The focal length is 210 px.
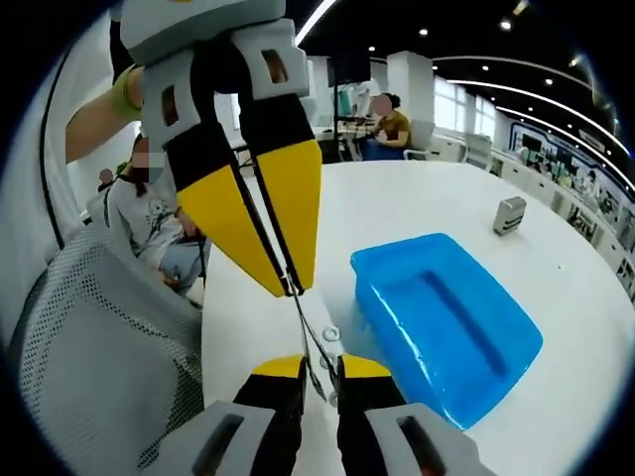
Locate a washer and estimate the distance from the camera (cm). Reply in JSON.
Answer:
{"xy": [331, 333], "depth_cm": 18.1}

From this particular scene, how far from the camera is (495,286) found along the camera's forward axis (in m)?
0.14

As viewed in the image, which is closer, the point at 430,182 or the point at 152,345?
the point at 152,345

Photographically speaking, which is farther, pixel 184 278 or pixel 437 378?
pixel 184 278

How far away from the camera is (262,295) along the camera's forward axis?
0.22m

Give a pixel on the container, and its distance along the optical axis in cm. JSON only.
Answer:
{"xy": [452, 327], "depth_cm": 16.7}

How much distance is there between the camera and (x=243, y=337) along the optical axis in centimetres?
17.9

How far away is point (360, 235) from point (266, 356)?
214mm

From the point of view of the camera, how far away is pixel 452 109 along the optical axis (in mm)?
3359

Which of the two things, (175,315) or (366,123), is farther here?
(366,123)

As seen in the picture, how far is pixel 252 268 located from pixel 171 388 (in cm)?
17.7

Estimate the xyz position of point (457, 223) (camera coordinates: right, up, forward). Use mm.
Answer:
(258, 55, 329)

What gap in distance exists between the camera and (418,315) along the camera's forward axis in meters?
0.18

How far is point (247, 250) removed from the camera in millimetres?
62

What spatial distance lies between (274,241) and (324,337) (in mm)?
173

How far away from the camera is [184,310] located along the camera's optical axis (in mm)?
183

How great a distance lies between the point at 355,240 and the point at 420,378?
21.5 cm

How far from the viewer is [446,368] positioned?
0.14 metres

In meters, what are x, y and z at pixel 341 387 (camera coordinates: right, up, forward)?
(0.009, -0.054, 0.071)

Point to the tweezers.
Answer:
(305,331)
